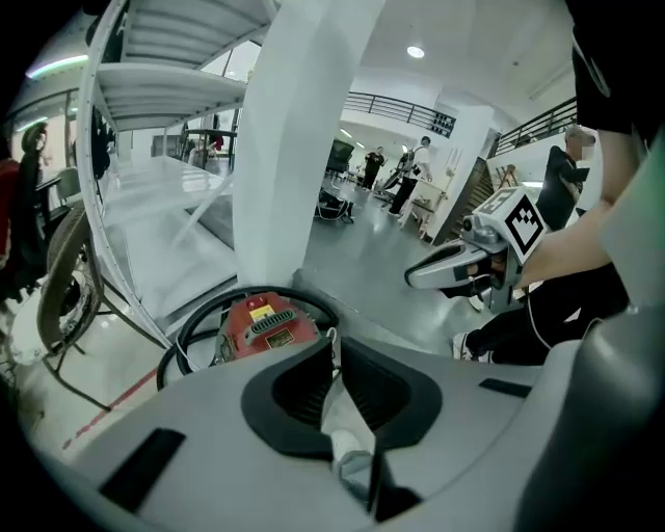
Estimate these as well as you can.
**Estimate depth: pixel (248, 212). Answer in centimetres.**
about 47.3 cm

**Estimate depth: pixel (350, 293). Answer in centimetres.**
about 76.0 cm

**Estimate depth: pixel (284, 198). Answer in centimetres.**
about 45.4 cm

**Estimate depth: pixel (264, 236). Answer in centimetres.**
about 48.3 cm

**Estimate depth: pixel (203, 334). Answer in centimetres.**
about 44.6 cm

**Estimate depth: pixel (428, 237). Answer in centimetres.**
about 191.6 cm

